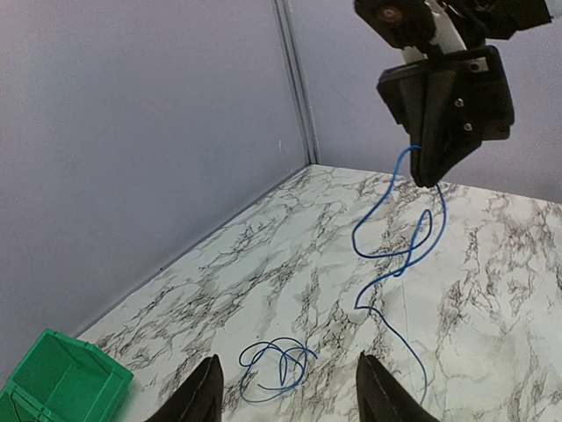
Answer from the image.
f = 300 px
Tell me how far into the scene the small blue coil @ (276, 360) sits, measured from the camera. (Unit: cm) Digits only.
34.4
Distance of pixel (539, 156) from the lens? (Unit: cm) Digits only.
46.9
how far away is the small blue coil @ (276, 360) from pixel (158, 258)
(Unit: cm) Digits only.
36.4
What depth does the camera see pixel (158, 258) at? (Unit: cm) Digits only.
58.4
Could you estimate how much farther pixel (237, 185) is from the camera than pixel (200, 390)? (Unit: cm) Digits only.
64.1
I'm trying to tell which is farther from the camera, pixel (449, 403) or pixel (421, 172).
pixel (449, 403)
